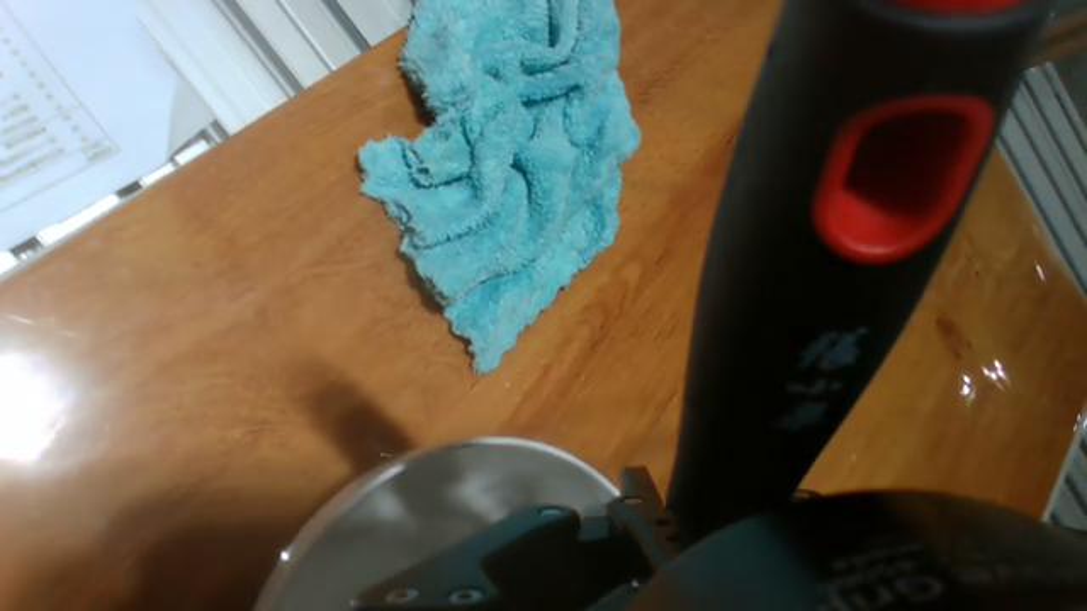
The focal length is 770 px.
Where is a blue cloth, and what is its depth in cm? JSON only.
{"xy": [496, 192], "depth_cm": 38.8}
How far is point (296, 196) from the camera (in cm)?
36.5
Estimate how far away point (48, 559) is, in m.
0.293
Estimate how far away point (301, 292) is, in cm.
35.9
